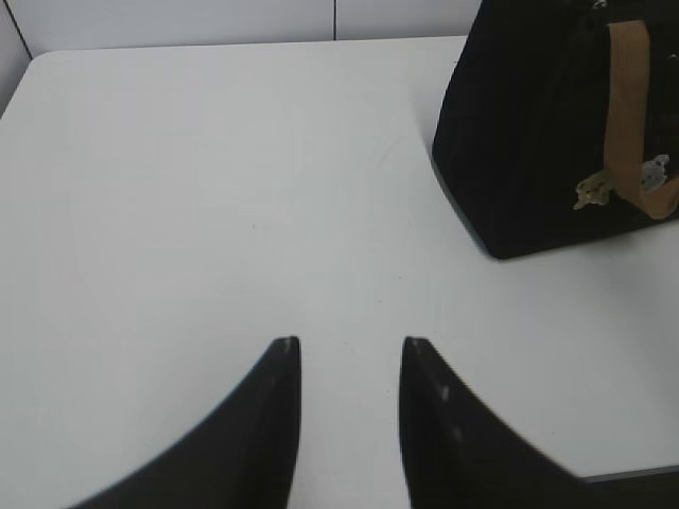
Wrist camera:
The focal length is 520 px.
Left or right: where is the black bag at pixel column 530, row 148 relative to the jaws?
My answer: right.
How far forward is the black bag at pixel column 530, row 148, measured from the fingertips along where the gripper points (mm)? Roughly is fine.
Estimated 274 millimeters.
